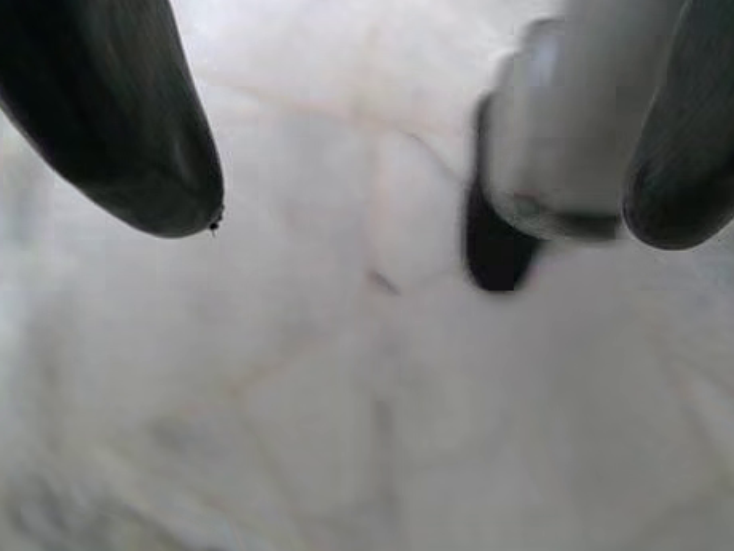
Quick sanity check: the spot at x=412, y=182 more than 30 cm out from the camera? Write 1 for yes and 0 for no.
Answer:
1
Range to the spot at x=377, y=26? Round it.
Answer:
~59 cm.
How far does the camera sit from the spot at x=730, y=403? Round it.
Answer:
~56 cm.
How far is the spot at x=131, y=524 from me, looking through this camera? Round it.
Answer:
~62 cm.
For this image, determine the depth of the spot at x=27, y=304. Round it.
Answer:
~63 cm.
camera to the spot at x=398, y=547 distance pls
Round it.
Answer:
~59 cm.
